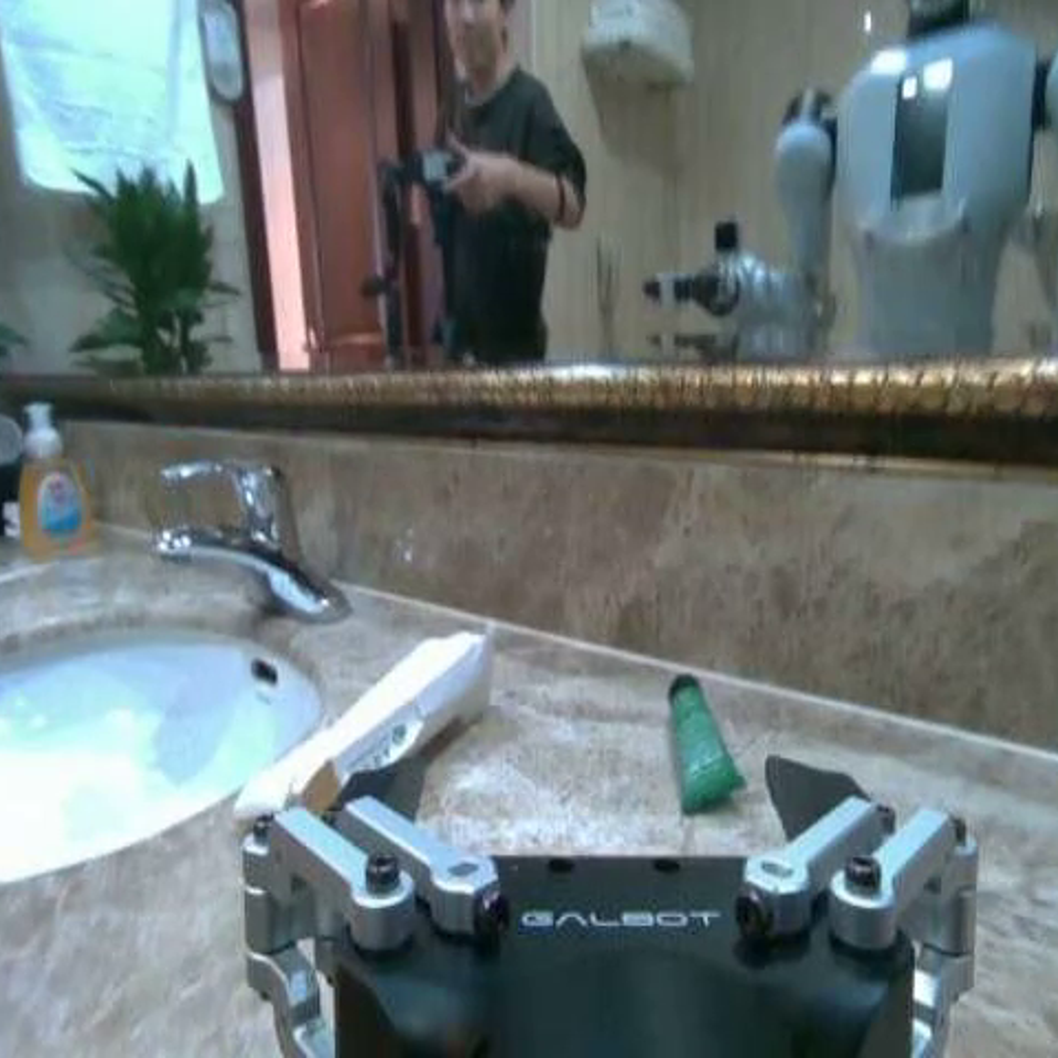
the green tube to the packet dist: 7.6 inches
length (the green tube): 3.1 inches
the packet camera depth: 16.8 inches
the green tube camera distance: 16.8 inches
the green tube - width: 1.4 inches
